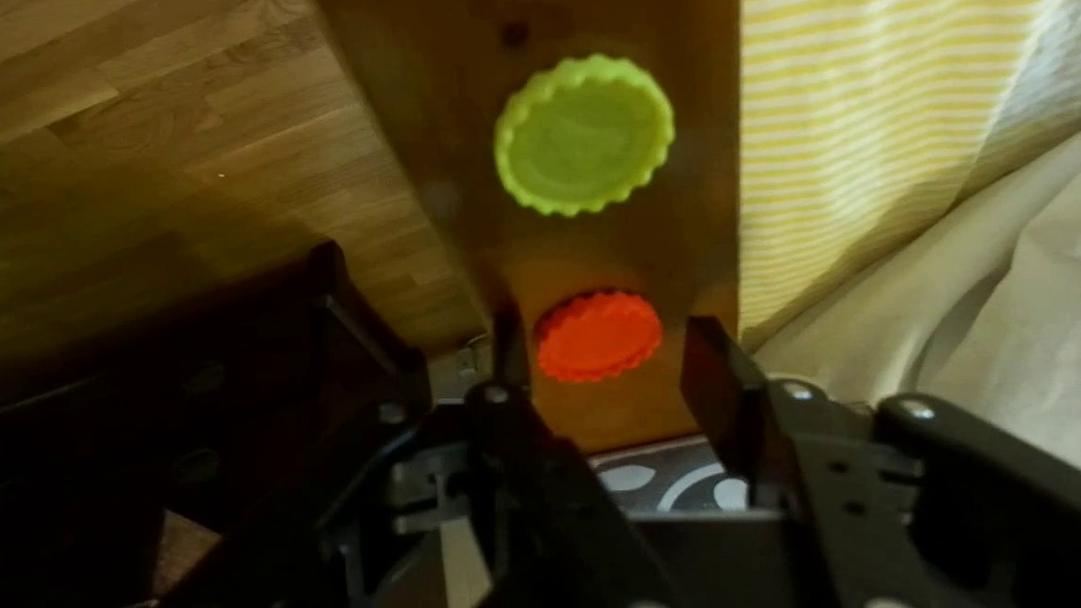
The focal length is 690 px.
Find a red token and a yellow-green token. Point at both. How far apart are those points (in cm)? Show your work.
Red token: at (599, 335), depth ≈ 17.0 cm
Yellow-green token: at (586, 135), depth ≈ 12.3 cm
Gap in the image plane ≈ 4.1 cm
Depth gap = 17.0 - 12.3 = 4.7 cm
Total distance = sqrt(gap in the image plane^2 + depth gap^2) = sqrt(4.1^2 + 4.7^2) = 6.2 cm
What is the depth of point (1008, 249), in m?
0.293
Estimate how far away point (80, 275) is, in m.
1.287
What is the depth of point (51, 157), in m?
1.087
